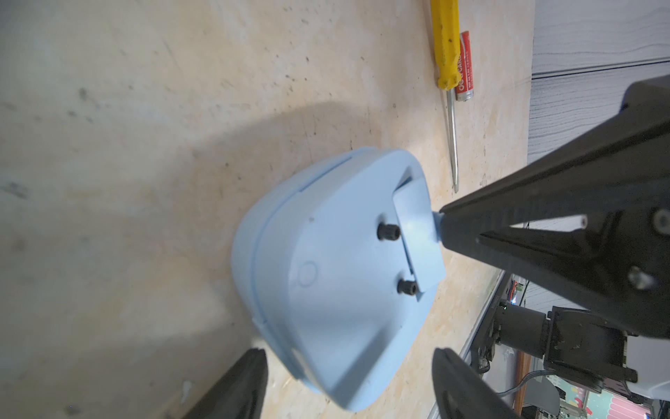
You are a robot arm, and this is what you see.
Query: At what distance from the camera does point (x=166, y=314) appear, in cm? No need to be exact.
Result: 7 centimetres
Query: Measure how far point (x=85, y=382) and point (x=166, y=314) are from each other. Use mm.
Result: 21 millimetres
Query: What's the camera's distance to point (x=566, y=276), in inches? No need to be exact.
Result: 3 inches
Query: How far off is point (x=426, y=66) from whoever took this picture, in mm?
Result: 169 millimetres
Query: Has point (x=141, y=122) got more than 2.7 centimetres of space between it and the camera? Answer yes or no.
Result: yes
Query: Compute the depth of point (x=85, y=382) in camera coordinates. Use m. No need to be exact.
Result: 0.06 metres
